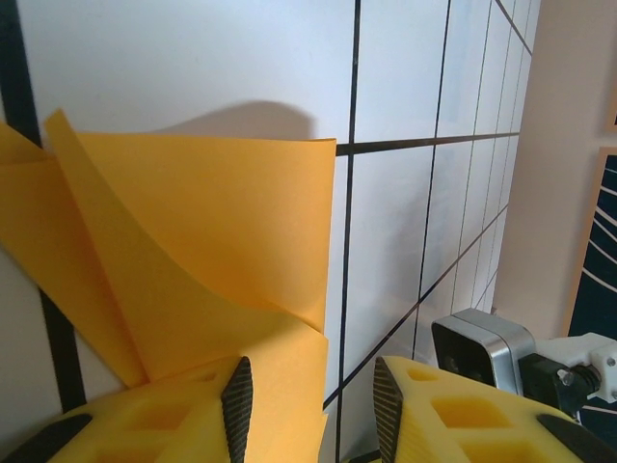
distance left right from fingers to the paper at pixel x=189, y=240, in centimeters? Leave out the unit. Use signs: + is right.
-2.6
